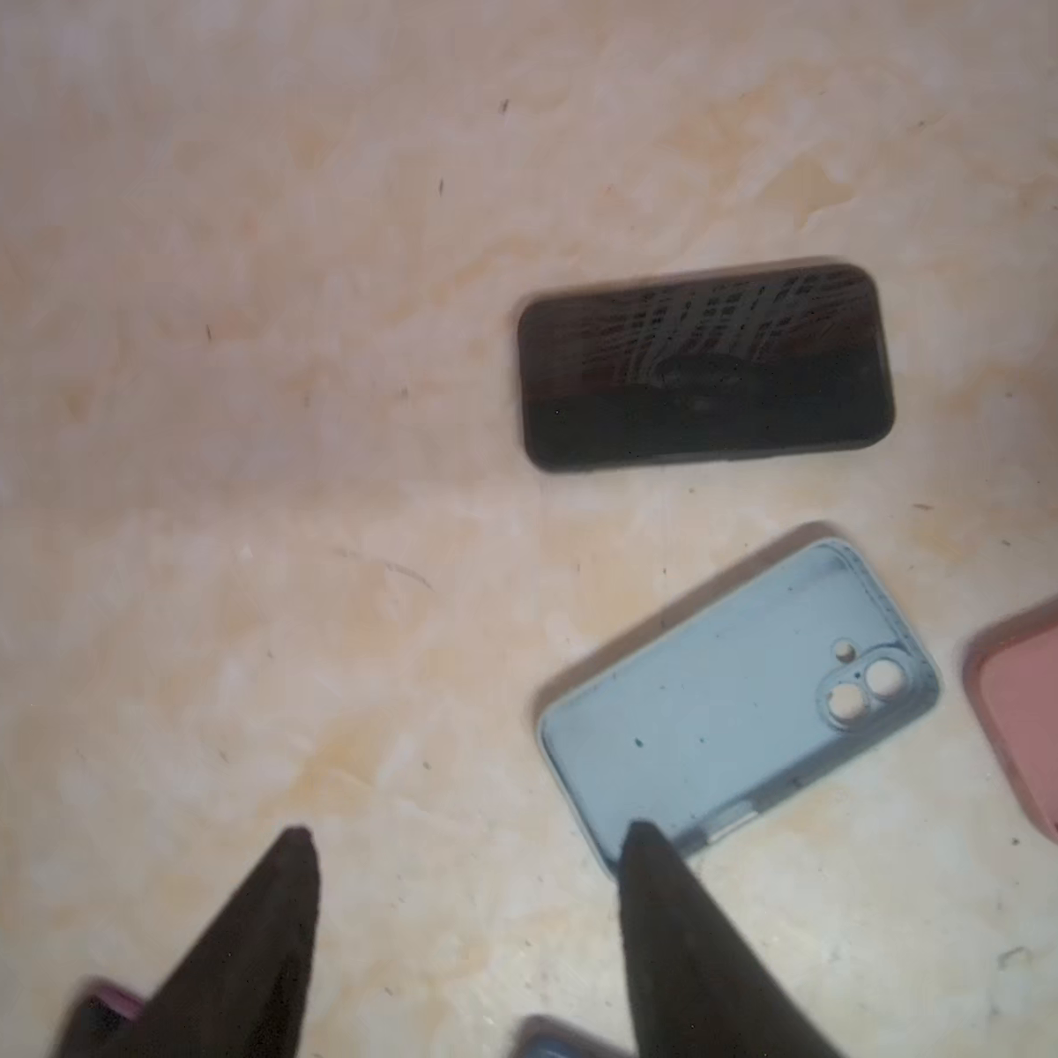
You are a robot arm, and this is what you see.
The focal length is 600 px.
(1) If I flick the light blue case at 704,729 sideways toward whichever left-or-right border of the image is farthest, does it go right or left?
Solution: left
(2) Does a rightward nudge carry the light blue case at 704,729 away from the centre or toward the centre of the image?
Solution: away from the centre
